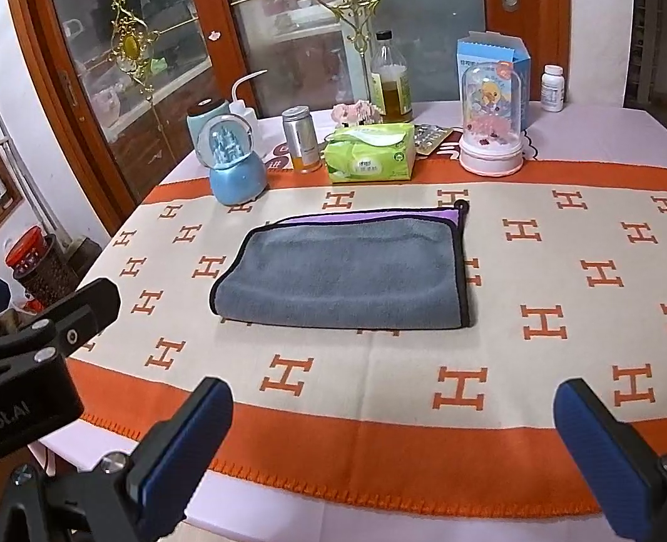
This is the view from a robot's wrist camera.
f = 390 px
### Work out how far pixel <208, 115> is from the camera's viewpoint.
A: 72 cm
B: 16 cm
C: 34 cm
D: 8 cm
A

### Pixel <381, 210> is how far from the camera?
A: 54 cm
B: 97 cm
A

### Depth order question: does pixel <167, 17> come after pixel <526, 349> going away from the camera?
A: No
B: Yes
B

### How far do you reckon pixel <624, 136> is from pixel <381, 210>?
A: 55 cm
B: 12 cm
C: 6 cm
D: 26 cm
A

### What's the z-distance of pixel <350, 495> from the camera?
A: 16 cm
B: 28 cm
B

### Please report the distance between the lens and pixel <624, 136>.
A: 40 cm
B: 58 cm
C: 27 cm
B

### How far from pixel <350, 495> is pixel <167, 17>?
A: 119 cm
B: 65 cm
A

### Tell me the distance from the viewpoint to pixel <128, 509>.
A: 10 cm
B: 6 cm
B

